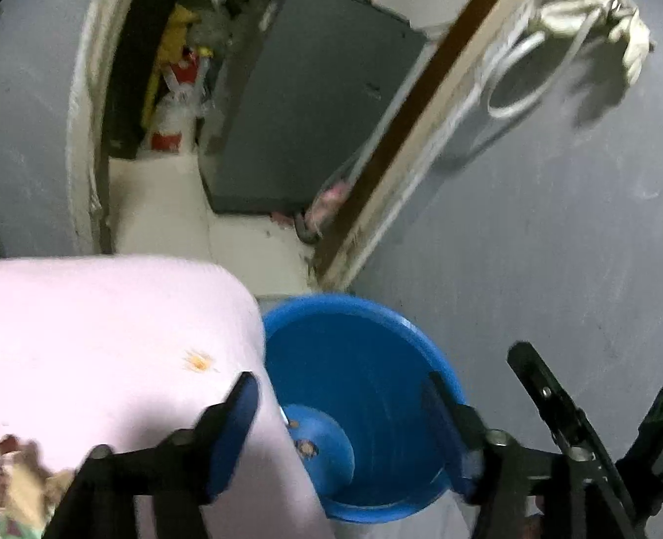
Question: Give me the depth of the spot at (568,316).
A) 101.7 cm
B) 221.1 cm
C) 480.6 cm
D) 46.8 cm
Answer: D)

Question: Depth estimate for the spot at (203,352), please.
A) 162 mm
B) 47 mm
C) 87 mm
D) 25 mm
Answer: A)

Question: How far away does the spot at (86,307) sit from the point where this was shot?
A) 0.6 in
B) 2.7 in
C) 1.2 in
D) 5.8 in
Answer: D)

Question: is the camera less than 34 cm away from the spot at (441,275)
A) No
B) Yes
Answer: A)

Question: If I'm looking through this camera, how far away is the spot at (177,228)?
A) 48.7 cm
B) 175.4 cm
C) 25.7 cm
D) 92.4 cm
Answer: D)

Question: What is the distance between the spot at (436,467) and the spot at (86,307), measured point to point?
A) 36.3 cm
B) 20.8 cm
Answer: A)

